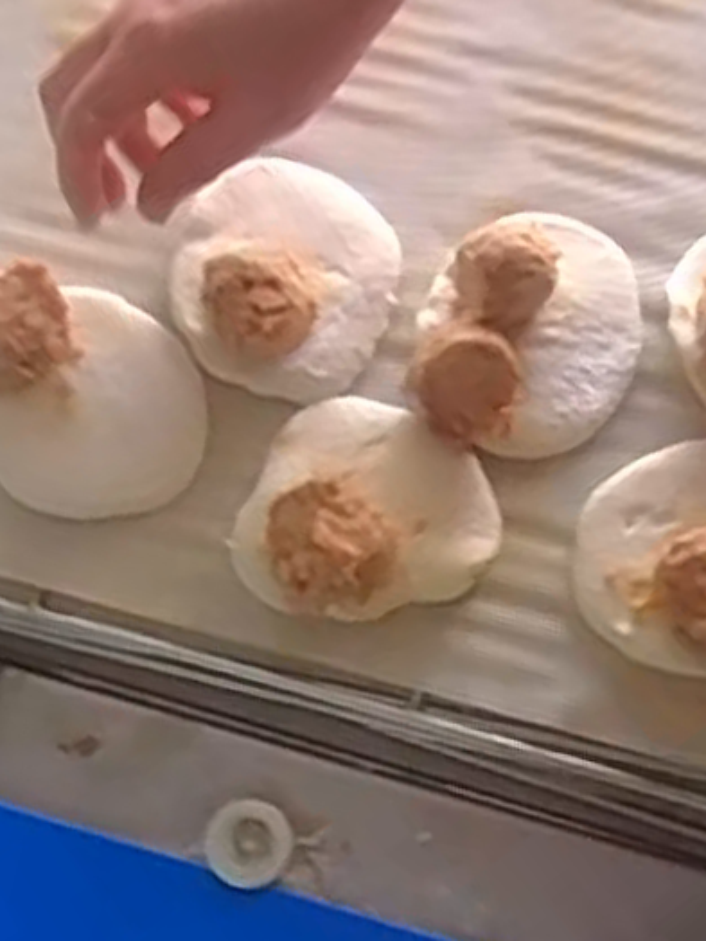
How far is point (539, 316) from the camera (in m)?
0.488
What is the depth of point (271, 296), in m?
0.501
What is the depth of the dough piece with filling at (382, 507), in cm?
48.5
